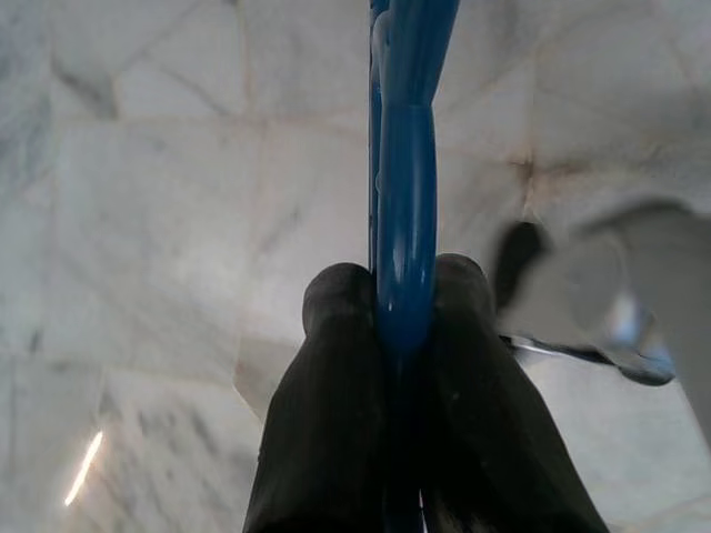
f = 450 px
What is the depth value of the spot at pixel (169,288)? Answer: Its depth is about 685mm.
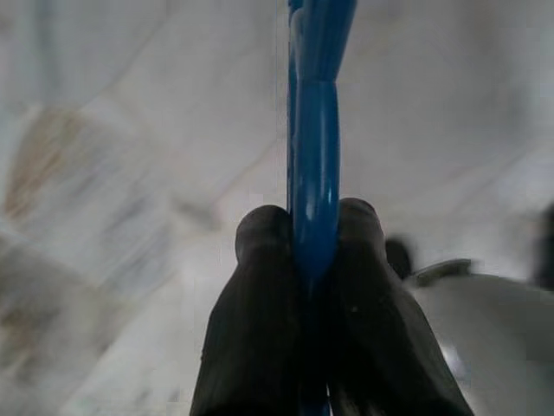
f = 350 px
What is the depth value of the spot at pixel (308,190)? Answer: Its depth is about 68mm.
